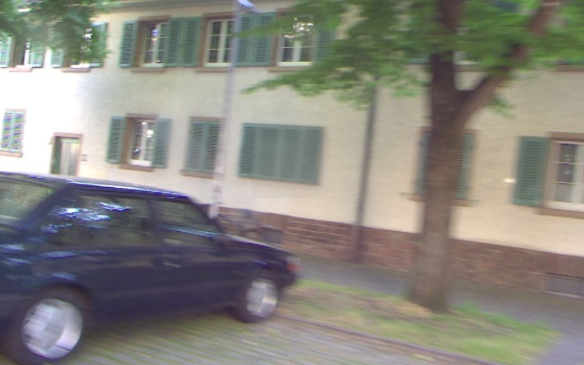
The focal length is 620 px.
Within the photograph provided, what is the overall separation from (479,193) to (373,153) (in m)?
2.62

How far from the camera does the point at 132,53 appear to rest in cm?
1885

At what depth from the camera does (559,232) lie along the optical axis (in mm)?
12027

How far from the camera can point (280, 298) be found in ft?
24.7

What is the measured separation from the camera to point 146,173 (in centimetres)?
1819

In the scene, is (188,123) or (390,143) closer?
(390,143)

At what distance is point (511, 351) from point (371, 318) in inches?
69.8

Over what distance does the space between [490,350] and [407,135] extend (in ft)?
26.1

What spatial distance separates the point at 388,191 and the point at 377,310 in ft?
20.4

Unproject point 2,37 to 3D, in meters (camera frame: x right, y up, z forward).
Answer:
(-8.07, 3.89, 17.94)

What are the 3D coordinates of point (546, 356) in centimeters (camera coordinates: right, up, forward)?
(281, -185, 663)

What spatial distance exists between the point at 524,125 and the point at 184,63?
31.1ft

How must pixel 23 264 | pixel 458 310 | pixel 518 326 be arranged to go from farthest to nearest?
1. pixel 458 310
2. pixel 518 326
3. pixel 23 264

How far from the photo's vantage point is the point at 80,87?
2005cm

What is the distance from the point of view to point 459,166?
827 cm

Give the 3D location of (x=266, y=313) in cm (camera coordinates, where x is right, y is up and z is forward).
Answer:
(-29, -148, 720)

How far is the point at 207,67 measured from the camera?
17487mm

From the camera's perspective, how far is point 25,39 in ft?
54.2

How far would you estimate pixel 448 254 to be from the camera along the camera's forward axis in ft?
27.1

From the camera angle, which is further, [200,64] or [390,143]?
[200,64]

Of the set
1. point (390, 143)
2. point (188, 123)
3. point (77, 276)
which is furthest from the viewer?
point (188, 123)

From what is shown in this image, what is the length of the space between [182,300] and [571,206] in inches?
357

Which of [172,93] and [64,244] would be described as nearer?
[64,244]
